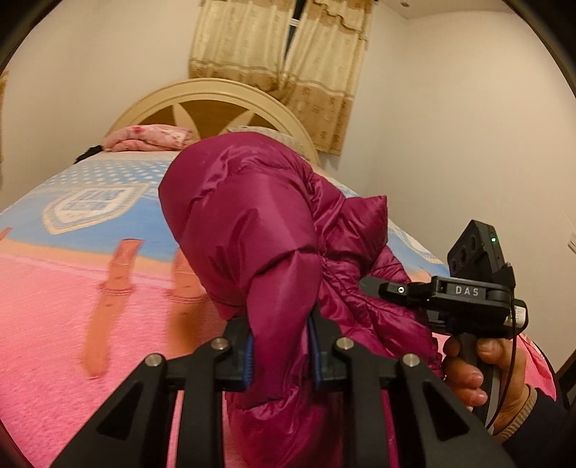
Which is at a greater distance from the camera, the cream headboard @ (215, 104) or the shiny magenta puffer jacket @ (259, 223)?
the cream headboard
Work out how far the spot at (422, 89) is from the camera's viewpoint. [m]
1.2 m
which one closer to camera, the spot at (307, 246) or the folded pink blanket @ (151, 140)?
the spot at (307, 246)
